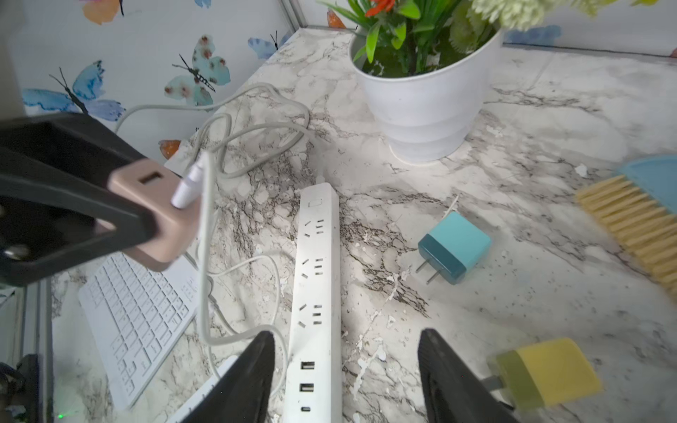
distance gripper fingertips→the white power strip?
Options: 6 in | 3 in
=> 6 in
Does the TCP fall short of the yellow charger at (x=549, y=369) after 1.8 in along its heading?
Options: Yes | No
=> No
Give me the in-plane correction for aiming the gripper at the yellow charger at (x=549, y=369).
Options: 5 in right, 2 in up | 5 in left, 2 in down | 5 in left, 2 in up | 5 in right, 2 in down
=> 5 in right, 2 in down
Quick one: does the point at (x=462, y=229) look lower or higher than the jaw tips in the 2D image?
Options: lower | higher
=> higher
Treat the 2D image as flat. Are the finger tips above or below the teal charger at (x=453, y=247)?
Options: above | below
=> below
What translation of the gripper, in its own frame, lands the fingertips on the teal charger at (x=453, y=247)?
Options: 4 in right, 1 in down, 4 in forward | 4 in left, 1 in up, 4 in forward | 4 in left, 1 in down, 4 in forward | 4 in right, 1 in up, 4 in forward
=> 4 in right, 1 in down, 4 in forward
